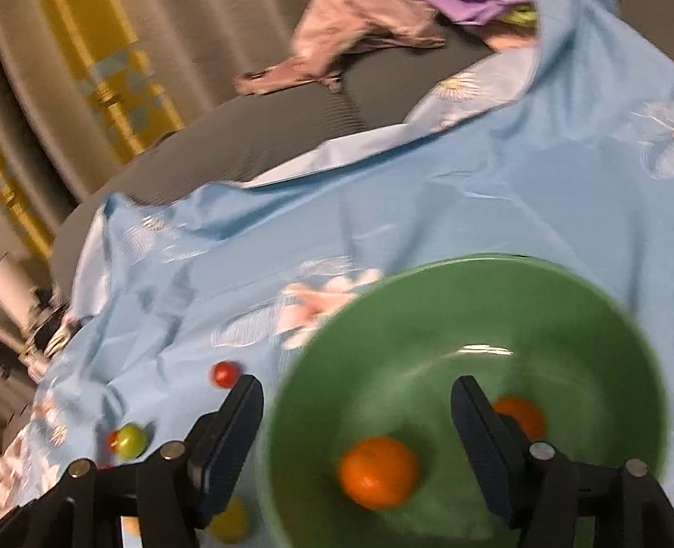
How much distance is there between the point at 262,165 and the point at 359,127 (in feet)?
0.564

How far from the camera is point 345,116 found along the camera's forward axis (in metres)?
0.537

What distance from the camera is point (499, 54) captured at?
414 millimetres

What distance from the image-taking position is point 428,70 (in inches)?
18.97

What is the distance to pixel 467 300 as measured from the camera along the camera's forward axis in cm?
21.6

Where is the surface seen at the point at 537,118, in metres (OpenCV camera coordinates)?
(0.289, -0.235, 0.412)

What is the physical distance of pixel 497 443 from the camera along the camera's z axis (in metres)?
0.072

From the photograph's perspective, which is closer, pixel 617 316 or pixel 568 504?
pixel 568 504

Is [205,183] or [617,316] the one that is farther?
[205,183]

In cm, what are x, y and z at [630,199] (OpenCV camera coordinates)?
(32.4, -9.0, 27.7)

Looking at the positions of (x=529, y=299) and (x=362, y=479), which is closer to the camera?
(x=362, y=479)

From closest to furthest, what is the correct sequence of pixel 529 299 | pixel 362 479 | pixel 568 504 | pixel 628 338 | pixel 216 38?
pixel 568 504, pixel 628 338, pixel 362 479, pixel 529 299, pixel 216 38

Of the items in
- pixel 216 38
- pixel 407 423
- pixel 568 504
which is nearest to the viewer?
pixel 568 504

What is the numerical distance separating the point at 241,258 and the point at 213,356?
0.192m

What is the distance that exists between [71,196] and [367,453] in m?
1.309

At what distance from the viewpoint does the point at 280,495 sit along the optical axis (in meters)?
0.145

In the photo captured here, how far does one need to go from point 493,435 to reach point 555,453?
0.058 ft

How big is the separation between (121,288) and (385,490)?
585mm

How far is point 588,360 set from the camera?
0.160 m

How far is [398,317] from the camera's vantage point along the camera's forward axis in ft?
0.746

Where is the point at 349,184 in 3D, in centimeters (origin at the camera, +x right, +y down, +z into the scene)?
(1.8, -13.9, 52.7)

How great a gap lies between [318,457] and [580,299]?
0.593ft

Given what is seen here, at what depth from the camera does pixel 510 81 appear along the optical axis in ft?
1.345
